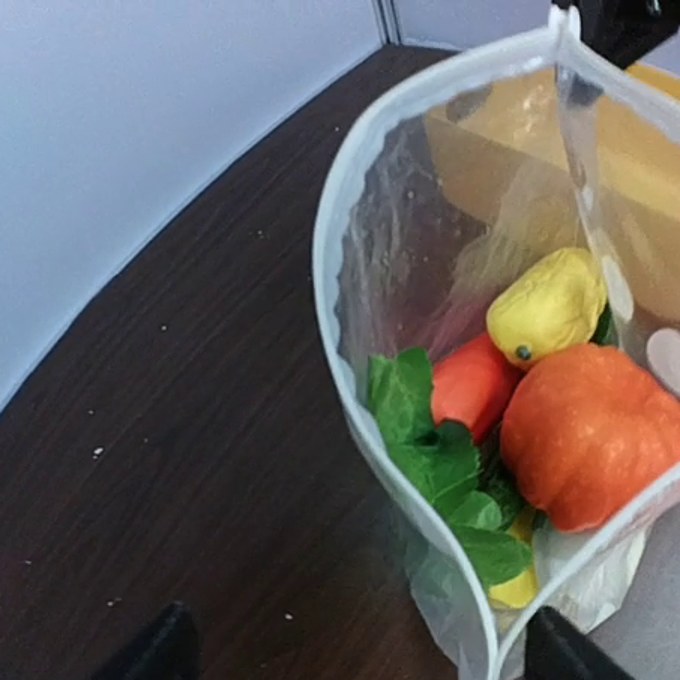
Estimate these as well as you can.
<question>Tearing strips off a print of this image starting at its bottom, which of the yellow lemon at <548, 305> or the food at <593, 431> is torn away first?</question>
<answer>the food</answer>
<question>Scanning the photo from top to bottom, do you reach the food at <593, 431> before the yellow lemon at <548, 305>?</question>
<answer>no</answer>
